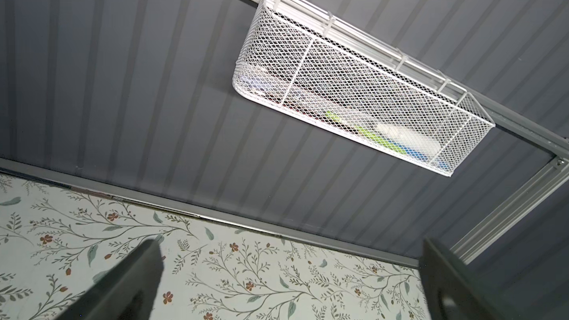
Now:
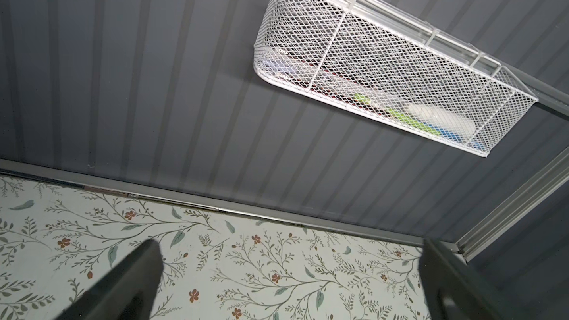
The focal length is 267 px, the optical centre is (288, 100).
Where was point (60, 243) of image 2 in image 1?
[42, 240]
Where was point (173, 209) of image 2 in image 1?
[155, 213]
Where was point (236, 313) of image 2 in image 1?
[208, 317]
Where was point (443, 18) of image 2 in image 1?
[413, 46]
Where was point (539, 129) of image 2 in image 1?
[509, 153]
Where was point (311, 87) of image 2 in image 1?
[283, 103]
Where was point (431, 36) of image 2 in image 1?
[400, 62]
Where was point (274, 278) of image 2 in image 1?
[248, 286]
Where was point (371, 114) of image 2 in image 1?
[339, 131]
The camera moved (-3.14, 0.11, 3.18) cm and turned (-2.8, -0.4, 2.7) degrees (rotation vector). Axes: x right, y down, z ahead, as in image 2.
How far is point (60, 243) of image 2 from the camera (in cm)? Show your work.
In image 1: (42, 240)
Lens distortion: small, but non-square pixels can throw off triangulation
Estimated depth: about 40.6 cm
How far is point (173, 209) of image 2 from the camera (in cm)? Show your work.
In image 1: (155, 213)
Lens distortion: small, but non-square pixels can throw off triangulation
Estimated depth: about 51.8 cm
